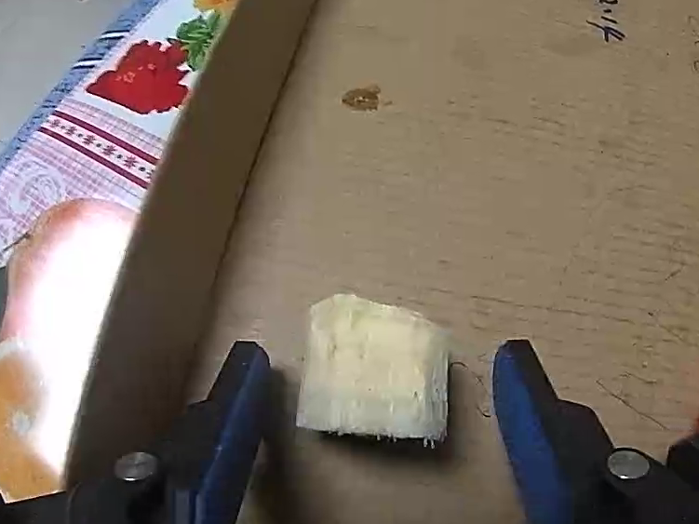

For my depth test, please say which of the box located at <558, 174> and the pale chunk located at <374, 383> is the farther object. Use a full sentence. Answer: Checking the box located at <558, 174> against the pale chunk located at <374, 383>, the farther from the camera turns out to be the box.
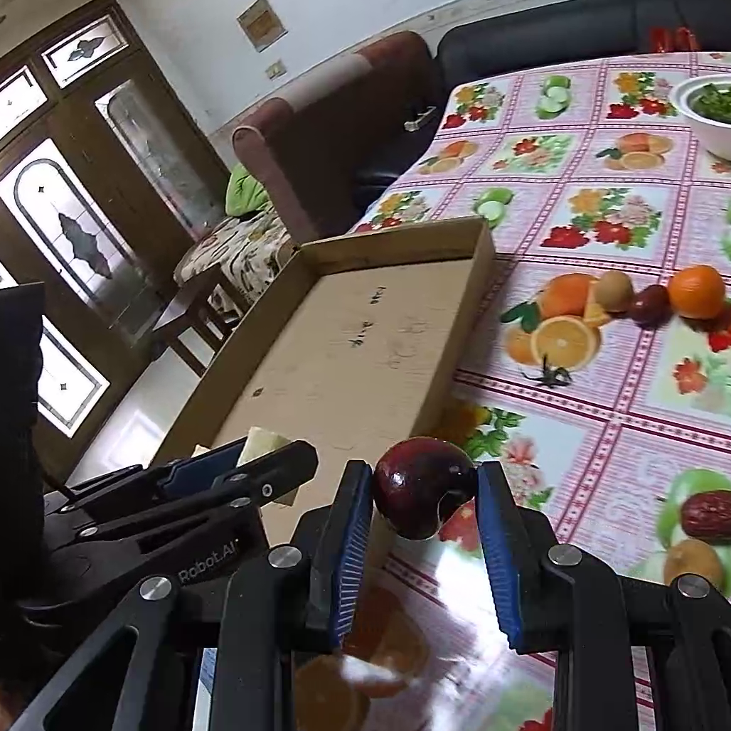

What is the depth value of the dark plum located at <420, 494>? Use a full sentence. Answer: From the lens, the dark plum located at <420, 494> is about 11.6 centimetres away.
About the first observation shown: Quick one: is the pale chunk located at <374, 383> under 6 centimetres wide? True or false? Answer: True
